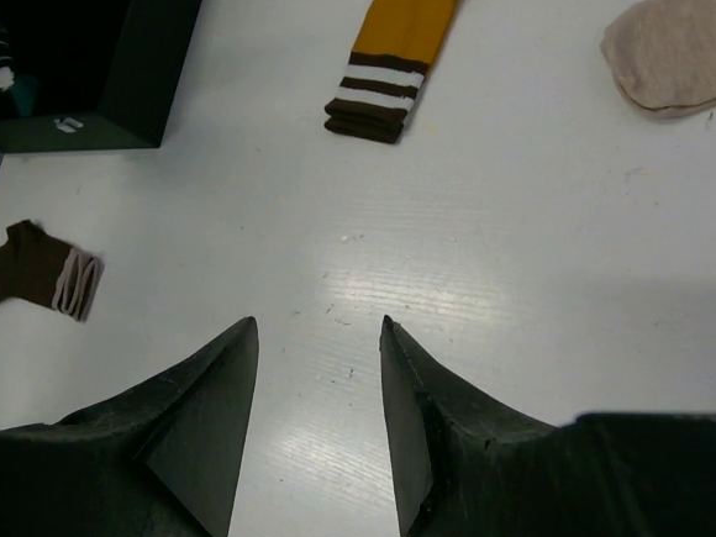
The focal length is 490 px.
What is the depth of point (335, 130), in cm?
40.4
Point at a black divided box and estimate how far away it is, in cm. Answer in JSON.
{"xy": [100, 42], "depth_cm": 59.6}
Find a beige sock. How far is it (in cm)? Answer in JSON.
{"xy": [661, 48], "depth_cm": 29.2}
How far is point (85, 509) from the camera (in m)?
0.055
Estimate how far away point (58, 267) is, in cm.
55.6
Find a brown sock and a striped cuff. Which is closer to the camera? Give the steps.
Brown sock: at (37, 268), depth ≈ 57.5 cm
Striped cuff: at (372, 104), depth ≈ 38.6 cm
Depths: 38.6 < 57.5
Closer: striped cuff
